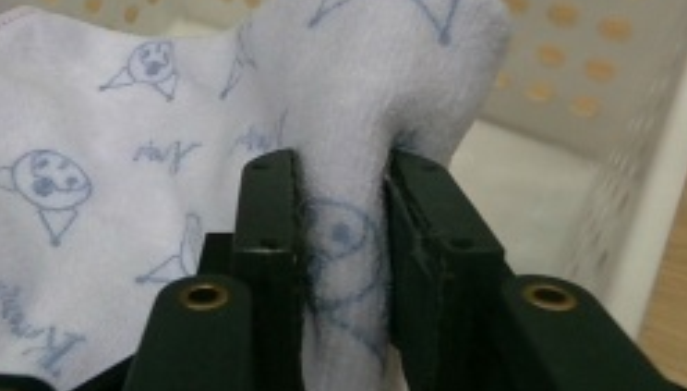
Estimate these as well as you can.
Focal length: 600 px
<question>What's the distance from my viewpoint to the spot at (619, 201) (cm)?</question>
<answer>13.5 centimeters</answer>
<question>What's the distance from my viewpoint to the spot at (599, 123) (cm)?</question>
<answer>20.2 centimeters</answer>
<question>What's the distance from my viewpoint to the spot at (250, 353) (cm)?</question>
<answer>6.0 centimeters</answer>
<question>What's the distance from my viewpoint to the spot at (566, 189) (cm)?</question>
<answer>20.9 centimeters</answer>
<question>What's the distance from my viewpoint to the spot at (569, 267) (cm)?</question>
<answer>17.4 centimeters</answer>
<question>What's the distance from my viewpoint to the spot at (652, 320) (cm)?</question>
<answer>18.4 centimeters</answer>
